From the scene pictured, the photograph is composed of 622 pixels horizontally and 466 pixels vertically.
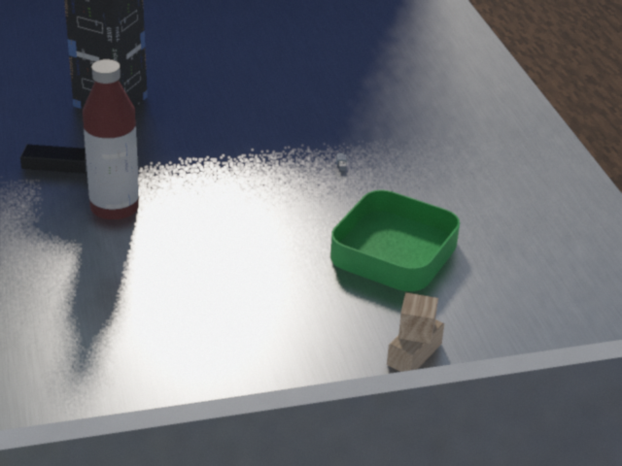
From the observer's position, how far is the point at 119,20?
1.555 meters

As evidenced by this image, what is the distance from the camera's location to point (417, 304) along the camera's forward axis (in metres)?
1.247

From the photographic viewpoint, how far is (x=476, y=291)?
1367 millimetres

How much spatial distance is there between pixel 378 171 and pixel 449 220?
15.2cm

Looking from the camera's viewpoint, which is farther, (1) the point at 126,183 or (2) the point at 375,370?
(1) the point at 126,183

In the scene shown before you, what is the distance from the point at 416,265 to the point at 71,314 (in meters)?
0.384

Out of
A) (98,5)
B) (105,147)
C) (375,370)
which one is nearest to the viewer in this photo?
(375,370)

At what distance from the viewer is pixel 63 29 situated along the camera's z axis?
1830 millimetres

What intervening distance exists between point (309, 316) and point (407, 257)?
6.04 inches

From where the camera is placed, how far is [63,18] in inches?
73.14

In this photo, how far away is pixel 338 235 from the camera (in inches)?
55.71

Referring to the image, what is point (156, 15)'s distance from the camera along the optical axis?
1880mm

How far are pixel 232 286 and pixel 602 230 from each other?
1.474 ft

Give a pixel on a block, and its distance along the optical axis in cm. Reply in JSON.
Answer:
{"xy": [418, 317], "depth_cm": 123.3}

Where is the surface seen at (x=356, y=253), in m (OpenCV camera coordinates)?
(0.050, 0.023, 1.368)

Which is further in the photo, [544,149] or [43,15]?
[43,15]

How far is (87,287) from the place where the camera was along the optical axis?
4.417 ft

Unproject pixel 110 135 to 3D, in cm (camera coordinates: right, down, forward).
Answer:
(-22.3, -10.9, 138.2)
